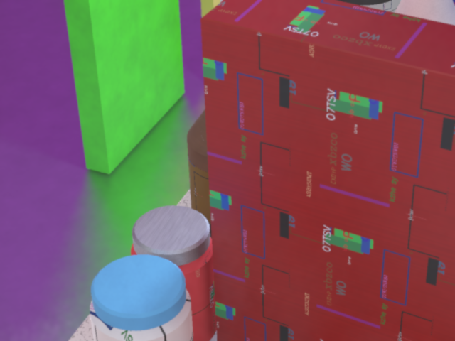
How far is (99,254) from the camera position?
75.77 inches

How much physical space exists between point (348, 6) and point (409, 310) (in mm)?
199

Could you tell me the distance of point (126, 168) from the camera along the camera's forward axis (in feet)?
7.06

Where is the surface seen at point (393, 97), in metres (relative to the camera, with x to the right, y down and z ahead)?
(0.094, -0.041, 0.583)

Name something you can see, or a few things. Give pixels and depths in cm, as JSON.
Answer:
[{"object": "jar", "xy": [141, 301], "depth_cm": 67.0}]

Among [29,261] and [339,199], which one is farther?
[29,261]

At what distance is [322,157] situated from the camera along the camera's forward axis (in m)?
0.63

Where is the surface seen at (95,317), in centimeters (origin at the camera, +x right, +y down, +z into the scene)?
(-8.8, 9.7, 68.4)

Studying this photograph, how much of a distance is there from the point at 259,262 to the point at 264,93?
0.451 feet

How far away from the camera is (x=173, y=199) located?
205.6 cm

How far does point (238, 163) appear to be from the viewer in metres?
0.67

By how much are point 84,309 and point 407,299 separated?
1212 millimetres

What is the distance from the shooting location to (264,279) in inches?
28.20

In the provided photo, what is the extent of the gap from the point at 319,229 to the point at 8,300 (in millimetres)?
1261

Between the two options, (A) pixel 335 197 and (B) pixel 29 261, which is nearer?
(A) pixel 335 197

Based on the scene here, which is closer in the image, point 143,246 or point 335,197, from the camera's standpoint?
point 335,197

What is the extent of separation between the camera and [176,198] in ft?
6.76

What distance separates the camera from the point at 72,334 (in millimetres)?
1755
